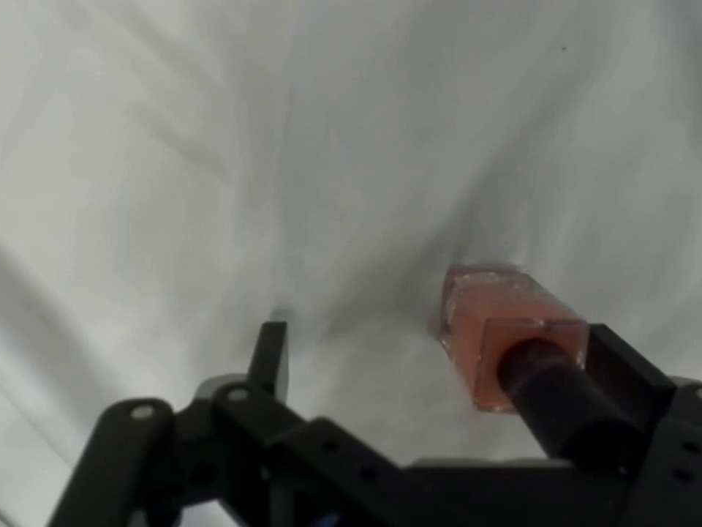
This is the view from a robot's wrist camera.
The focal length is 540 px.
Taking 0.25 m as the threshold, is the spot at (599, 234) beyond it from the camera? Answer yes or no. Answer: No.
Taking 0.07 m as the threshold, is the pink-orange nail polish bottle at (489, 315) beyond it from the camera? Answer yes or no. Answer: Yes.
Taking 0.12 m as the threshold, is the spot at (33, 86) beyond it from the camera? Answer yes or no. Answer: Yes.
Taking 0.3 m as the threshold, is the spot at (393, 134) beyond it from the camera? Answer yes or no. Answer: No.
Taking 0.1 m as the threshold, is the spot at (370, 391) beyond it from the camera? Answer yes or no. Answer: Yes.
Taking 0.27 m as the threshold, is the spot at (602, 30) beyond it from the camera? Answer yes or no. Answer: No.
